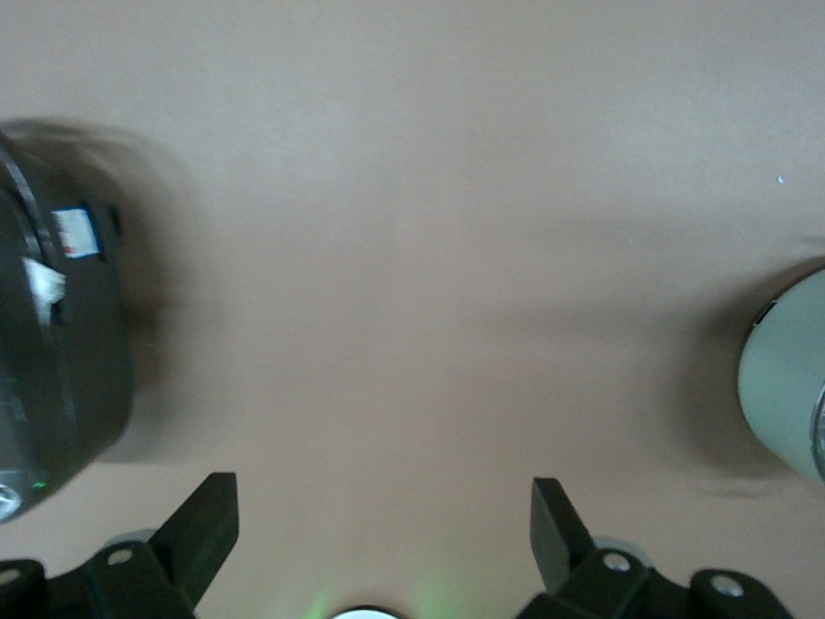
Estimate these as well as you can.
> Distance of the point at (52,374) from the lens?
443 mm
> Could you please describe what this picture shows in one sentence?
The picture shows a plain beige surface with a dark, rounded appliance-like object at the left edge, a pale green rounded object at the right edge, and black gripper fingers at the bottom.
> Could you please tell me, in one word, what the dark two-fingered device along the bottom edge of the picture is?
Gripper
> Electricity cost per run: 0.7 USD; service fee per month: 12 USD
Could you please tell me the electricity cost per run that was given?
It is 0.7 USD.
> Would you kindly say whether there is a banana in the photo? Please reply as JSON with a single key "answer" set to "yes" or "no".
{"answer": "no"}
